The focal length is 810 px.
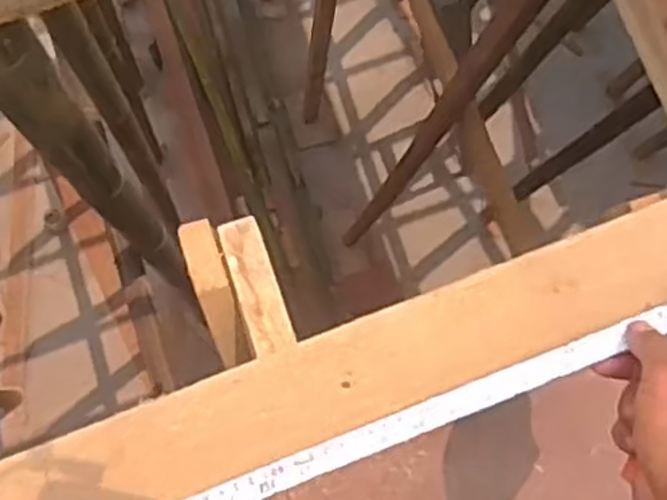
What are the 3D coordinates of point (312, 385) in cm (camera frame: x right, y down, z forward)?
(-1.7, 8.8, 54.7)

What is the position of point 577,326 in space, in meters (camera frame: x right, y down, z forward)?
(0.162, 0.049, 0.575)

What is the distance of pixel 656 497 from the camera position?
0.474m

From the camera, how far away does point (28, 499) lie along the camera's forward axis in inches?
20.27

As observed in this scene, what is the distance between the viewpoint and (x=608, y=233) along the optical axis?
0.586m

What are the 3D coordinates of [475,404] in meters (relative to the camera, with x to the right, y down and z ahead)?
(0.086, 0.095, 0.533)

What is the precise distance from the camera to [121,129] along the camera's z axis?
6.765 feet

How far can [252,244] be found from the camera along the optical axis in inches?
32.49

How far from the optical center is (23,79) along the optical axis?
29.71 inches

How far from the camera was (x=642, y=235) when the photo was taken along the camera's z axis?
58.4 centimetres

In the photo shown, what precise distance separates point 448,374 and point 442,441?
205 millimetres

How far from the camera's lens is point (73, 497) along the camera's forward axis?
0.514 metres

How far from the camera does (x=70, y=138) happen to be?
92.9 centimetres

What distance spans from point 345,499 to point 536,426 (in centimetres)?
18.0
